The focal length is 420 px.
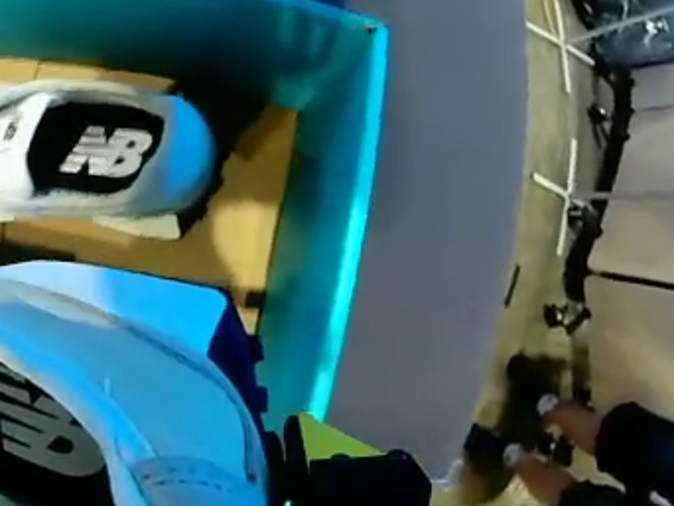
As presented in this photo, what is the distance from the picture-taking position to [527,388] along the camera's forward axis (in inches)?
55.19

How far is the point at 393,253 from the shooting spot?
350mm

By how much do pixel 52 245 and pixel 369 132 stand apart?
0.776 ft

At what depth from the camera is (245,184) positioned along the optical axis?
298mm

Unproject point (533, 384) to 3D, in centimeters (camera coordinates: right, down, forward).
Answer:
(75.9, 48.5, 140.1)

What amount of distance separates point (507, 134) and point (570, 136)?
1382mm

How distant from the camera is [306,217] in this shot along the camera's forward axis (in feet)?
0.802

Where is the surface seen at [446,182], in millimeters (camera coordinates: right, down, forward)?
(100, -63, 363)

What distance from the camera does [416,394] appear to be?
0.371 metres

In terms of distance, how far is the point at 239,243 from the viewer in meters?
0.300

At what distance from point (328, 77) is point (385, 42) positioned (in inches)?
2.54

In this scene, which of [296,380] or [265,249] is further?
[265,249]

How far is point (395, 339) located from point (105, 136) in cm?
27.9

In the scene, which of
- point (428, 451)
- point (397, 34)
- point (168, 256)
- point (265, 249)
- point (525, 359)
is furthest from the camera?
point (525, 359)

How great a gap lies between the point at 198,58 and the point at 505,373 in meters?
1.508

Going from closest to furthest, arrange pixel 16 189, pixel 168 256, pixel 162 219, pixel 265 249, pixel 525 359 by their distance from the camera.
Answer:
pixel 16 189
pixel 162 219
pixel 168 256
pixel 265 249
pixel 525 359

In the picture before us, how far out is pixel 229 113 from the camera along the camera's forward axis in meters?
0.290

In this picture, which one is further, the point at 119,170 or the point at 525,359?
the point at 525,359

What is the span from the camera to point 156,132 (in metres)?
0.232

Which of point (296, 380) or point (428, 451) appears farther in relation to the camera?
point (428, 451)

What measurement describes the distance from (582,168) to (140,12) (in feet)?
5.774

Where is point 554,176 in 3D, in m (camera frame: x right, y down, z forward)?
(0.851, -0.289, 1.435)

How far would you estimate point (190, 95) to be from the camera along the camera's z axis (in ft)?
0.918
